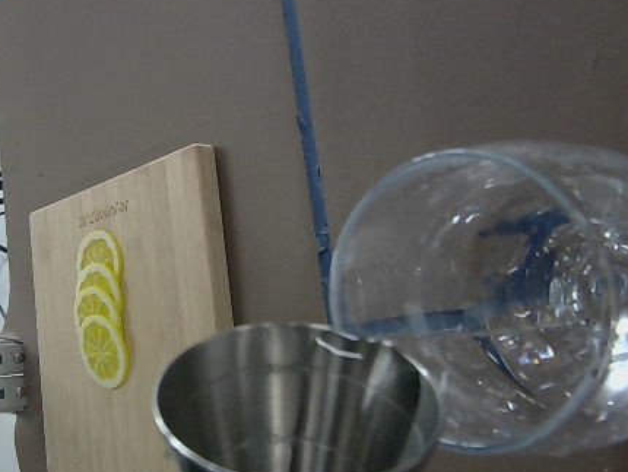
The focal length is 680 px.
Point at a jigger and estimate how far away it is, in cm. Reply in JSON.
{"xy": [300, 428], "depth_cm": 18.3}
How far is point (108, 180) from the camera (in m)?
0.541
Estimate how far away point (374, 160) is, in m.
0.385
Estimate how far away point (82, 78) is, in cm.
60.0
